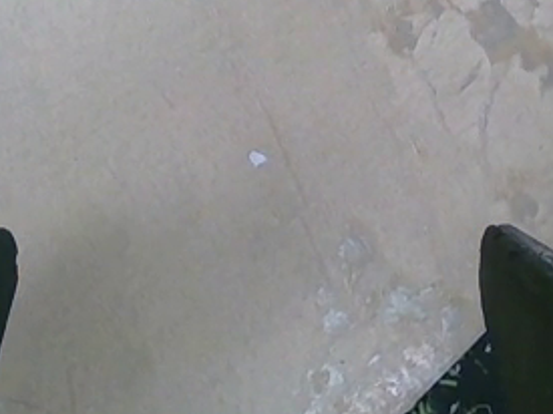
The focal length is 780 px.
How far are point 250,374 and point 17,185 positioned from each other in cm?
9.2

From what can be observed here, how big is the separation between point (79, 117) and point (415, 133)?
0.123 meters

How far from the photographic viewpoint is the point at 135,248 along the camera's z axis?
0.246m

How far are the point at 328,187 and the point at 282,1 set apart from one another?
0.072 metres

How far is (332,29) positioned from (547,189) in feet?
0.349

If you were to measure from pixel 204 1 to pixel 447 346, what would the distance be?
0.148 meters

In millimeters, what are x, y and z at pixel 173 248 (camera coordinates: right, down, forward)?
(-32, 13, 251)

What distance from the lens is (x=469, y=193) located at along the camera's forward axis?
11.59 inches

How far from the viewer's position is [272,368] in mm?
254

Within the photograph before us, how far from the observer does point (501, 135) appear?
12.02 inches

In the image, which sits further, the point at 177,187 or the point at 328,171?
the point at 328,171

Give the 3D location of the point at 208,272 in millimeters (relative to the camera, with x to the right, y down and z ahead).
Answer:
(-22, 20, 253)

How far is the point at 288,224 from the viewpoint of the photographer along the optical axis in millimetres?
266

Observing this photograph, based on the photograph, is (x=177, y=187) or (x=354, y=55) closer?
(x=177, y=187)

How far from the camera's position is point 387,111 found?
0.289 m

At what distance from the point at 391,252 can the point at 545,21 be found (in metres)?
0.131

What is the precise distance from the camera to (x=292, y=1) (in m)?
0.285

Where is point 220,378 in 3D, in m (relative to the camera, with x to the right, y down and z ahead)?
(-0.017, 0.052, 0.248)

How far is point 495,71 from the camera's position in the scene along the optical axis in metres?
0.311

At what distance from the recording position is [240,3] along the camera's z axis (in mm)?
277
